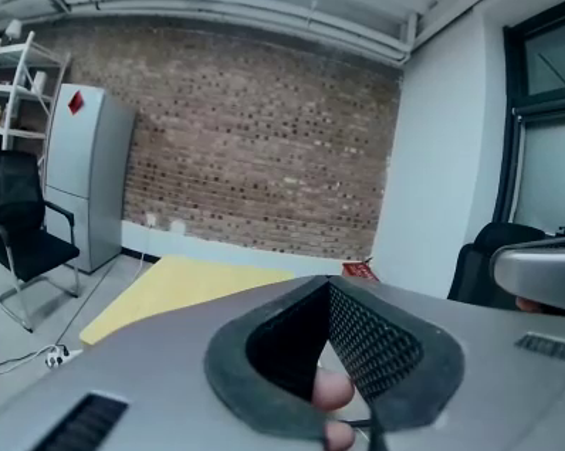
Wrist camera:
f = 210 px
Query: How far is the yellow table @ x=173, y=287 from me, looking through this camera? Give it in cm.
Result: It's roughly 74cm from the lens.
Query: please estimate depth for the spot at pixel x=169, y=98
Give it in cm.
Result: I'd estimate 170cm.
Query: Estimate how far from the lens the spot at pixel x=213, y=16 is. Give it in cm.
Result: Depth: 136cm.
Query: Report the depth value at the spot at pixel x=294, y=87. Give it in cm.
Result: It's about 169cm away.
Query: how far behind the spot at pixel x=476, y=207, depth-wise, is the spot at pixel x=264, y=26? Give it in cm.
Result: Just about 51cm.
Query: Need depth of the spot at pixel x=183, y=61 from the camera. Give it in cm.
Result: Somewhere near 160cm.
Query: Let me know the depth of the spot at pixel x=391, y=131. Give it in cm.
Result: 182cm.
